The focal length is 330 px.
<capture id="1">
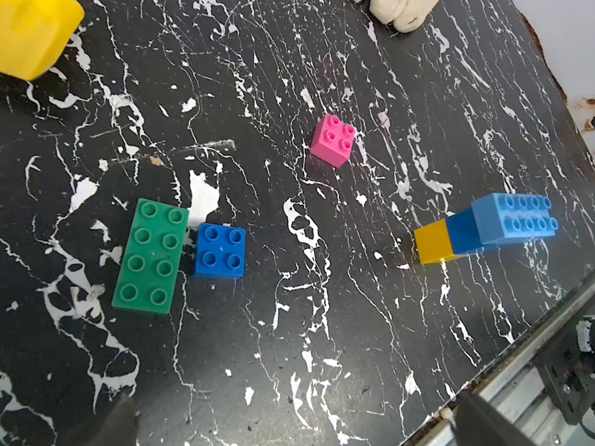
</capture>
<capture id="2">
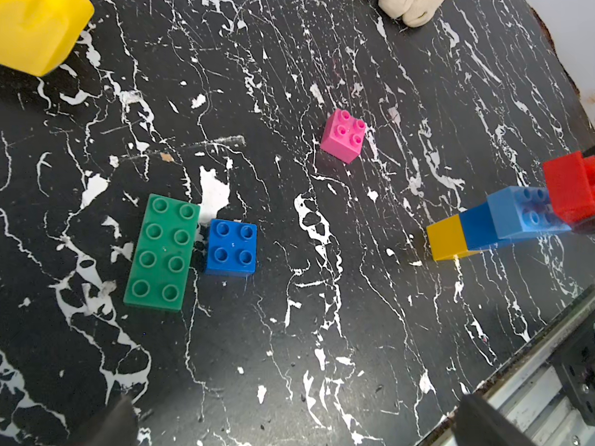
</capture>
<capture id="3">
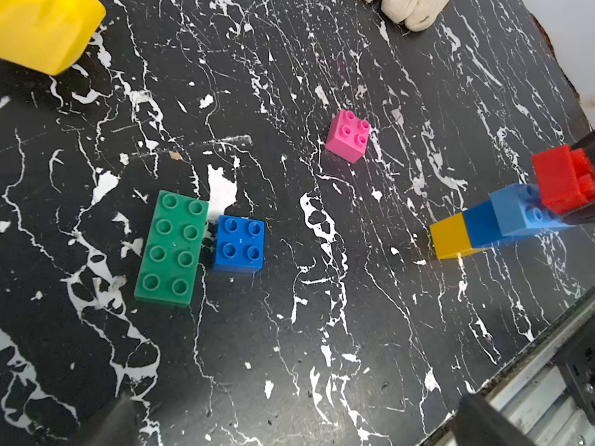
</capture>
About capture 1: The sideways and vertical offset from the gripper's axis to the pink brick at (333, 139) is 30mm to the right and 23mm up.
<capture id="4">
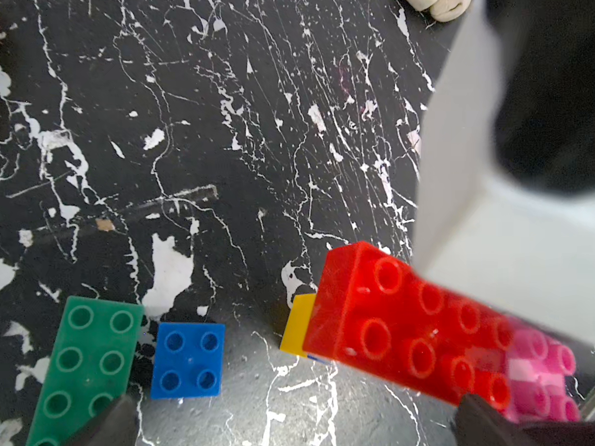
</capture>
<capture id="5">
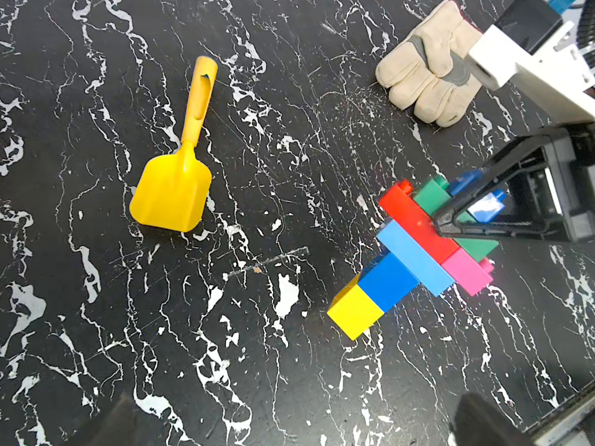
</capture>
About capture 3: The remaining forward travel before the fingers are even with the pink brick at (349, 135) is 222mm.
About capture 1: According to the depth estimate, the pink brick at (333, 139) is 283mm from the camera.
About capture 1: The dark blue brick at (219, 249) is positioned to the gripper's left.
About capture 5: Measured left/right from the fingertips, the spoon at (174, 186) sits 125mm to the left.
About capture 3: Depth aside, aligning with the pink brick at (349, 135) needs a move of 43mm to the right and 26mm up.
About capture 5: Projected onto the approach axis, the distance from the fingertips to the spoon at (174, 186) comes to 251mm.
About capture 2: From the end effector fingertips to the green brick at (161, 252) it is 135mm.
